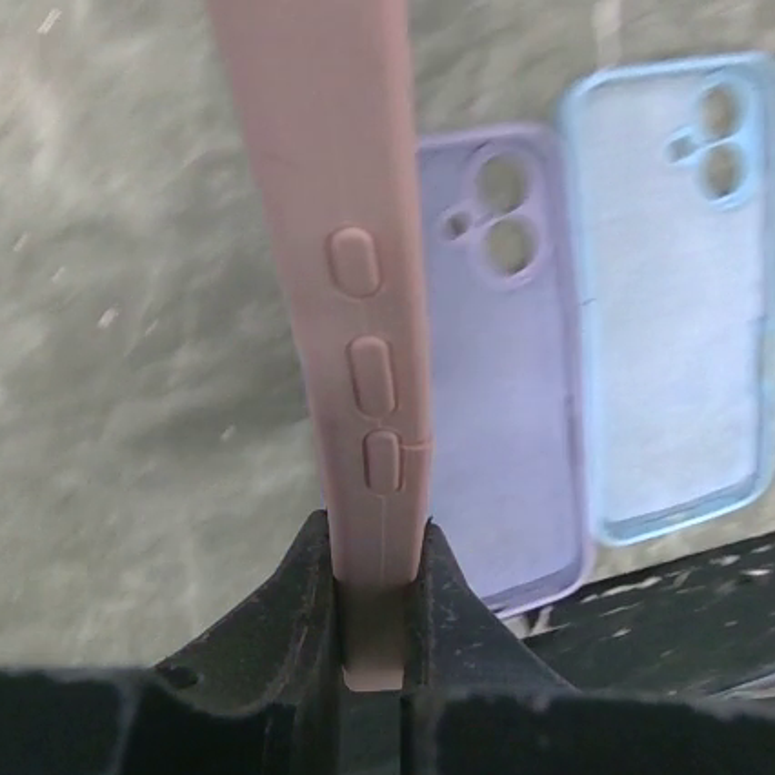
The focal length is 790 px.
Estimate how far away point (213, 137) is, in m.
0.197
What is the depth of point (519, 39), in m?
0.217
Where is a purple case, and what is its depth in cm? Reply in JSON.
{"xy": [510, 508], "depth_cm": 26.0}
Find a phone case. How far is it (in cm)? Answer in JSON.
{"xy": [675, 126], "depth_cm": 23.9}
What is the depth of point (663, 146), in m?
0.239
